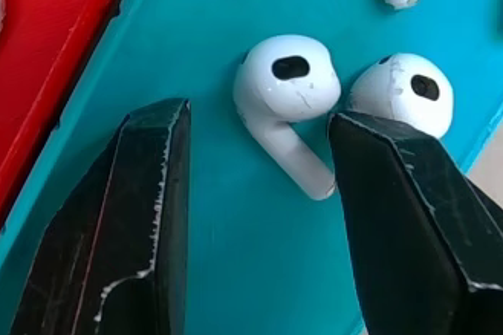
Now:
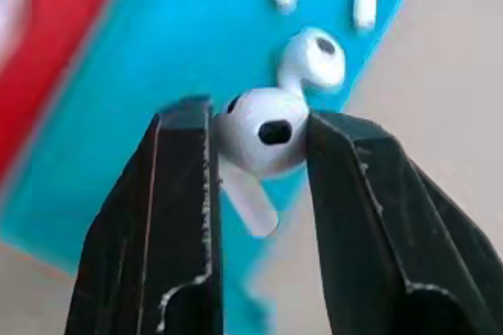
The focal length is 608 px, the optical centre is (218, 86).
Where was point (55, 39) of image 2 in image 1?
[46, 66]
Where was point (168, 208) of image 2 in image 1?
on the gripper
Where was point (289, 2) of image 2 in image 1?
[406, 2]
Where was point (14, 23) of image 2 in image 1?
out of view
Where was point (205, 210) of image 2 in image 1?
on the gripper
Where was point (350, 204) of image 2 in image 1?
on the gripper
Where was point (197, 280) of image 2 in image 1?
on the gripper
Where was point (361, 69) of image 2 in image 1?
out of view
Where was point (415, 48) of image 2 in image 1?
out of view
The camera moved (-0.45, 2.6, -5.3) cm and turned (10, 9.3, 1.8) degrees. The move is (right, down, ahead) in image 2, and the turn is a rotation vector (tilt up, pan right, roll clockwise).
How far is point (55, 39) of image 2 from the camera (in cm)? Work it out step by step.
In image 1: (46, 66)
Lens distortion: small
With the camera's turn undone = (46, 66) rotated by (-10, -9.3, -1.8) degrees = (-68, 183)
Parallax in y = 183 - 39 = 144 px
Pixels from centre = 183 - 86 = 97 px
Depth = (focal length · move down - pixels from centre · move ahead) / parallax = (608 · 2.6 - 97 · (-5.3)) / 144 = (1580.8 - (-514.1)) / 144 = 2094.9 / 144 = 14.5 cm
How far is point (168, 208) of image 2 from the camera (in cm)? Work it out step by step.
In image 1: it moves with the camera, so can't triangulate
Depth ≈ 6.9 cm
